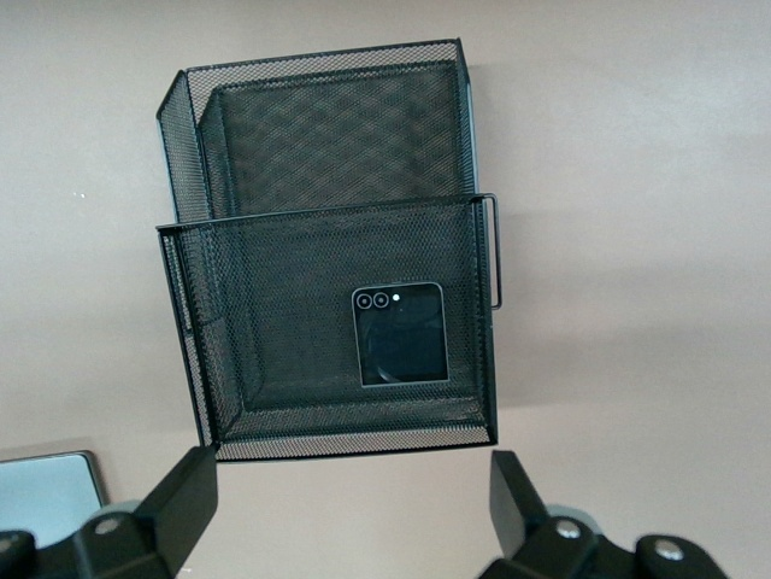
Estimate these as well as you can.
Q: I'm curious how wide the phone at (x=398, y=316) is. Answer in inches.
A: 2.8
Q: depth of the phone at (x=398, y=316)
Answer in inches.
A: 14.6
